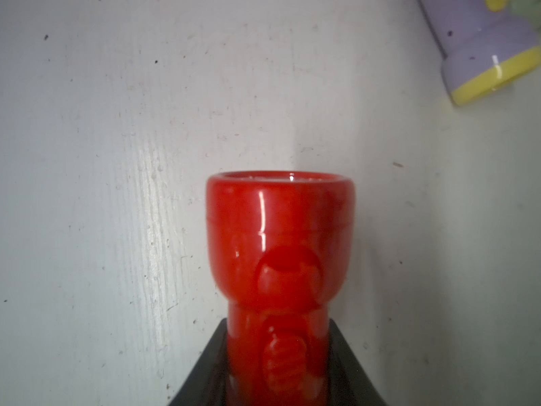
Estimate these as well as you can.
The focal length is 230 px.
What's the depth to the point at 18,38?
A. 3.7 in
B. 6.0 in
B
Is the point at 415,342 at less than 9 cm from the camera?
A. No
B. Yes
A
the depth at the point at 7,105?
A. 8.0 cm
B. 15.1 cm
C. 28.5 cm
B
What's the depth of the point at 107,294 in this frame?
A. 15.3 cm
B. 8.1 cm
A
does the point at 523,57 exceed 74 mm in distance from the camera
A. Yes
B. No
A
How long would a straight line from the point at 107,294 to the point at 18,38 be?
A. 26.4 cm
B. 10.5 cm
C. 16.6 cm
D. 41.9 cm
C
